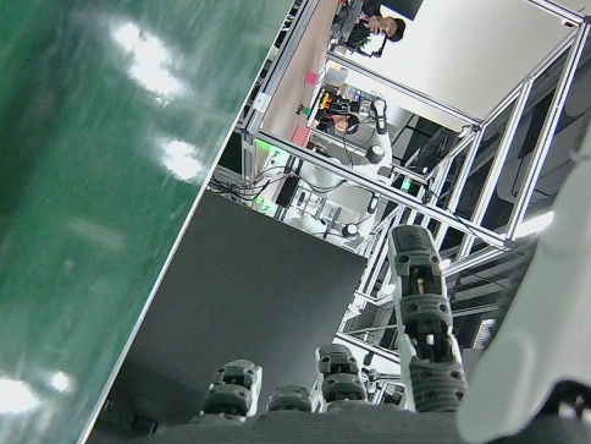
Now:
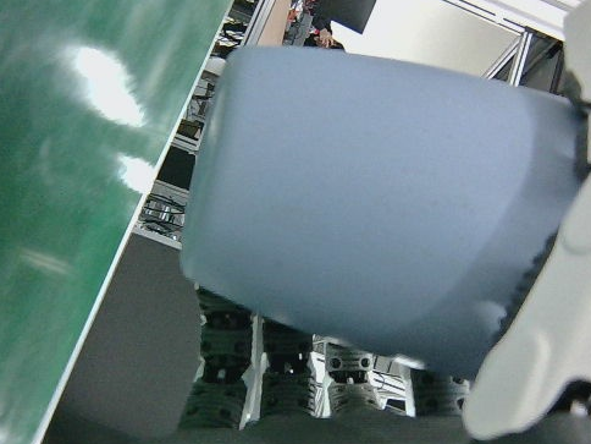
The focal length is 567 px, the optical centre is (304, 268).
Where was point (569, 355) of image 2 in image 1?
moved
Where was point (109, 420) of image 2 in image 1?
[170, 374]
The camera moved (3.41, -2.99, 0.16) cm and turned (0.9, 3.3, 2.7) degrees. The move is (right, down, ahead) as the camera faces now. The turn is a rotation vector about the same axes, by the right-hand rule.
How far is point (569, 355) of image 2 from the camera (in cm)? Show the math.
In image 1: it moved, so can't triangulate
Depth by eye ≈ 7.3 cm
